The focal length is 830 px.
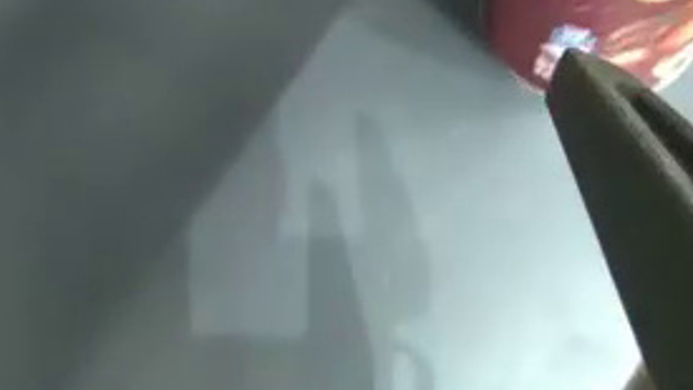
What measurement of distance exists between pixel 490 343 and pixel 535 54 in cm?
8.8

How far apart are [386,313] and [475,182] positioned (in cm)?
5.1

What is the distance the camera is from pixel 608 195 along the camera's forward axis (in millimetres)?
123

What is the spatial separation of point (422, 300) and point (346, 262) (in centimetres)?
2.6

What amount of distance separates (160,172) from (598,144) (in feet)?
0.62

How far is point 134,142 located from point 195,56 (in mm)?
39

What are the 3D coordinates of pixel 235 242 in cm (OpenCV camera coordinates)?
(-3.7, 1.6, 27.9)

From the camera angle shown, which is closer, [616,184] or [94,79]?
[616,184]

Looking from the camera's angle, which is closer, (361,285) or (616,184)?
(616,184)

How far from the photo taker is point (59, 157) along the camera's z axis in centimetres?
28.9

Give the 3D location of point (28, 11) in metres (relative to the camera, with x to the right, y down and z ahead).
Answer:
(-0.124, -0.072, 0.304)

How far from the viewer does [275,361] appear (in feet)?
0.88

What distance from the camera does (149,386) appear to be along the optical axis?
26.7 centimetres

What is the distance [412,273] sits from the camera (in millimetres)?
274

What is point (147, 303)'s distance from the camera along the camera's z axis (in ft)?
0.90

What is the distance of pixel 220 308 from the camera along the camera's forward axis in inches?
10.74

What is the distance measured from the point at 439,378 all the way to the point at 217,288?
0.07m

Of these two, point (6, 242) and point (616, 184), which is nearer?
point (616, 184)

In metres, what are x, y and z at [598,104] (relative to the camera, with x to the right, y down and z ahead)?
(0.034, -0.013, 0.124)

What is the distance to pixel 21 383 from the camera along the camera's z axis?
268mm

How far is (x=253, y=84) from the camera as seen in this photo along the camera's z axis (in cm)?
29.3
